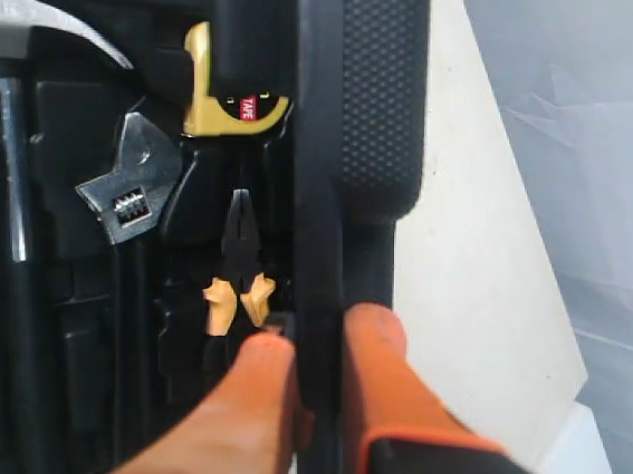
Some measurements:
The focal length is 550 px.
Query: What's the distance from my viewpoint to the point at (x=413, y=292)?
a: 44 cm b: 126 cm c: 74 cm
Result: a
Query: Estimate the distance between the camera and the point at (x=477, y=415).
a: 52 cm b: 99 cm
Result: a
Query: Depth to the point at (x=212, y=443), please.
a: 13 cm b: 4 cm c: 7 cm d: 2 cm
Result: c
Query: From where the camera is, is the point at (x=281, y=448) the more distant one compared to the point at (x=487, y=26)?
a: No b: Yes
Result: a
Query: the depth at the point at (x=606, y=7)?
a: 10 cm b: 81 cm c: 20 cm d: 41 cm
Result: d
Query: What distance separates the point at (x=512, y=352) from the camera?
a: 7 cm b: 53 cm c: 27 cm d: 13 cm
Result: b
Query: Estimate, in the real 3D scene, the distance from the point at (x=413, y=292) to the point at (x=512, y=352).
a: 23 cm b: 16 cm
Result: b
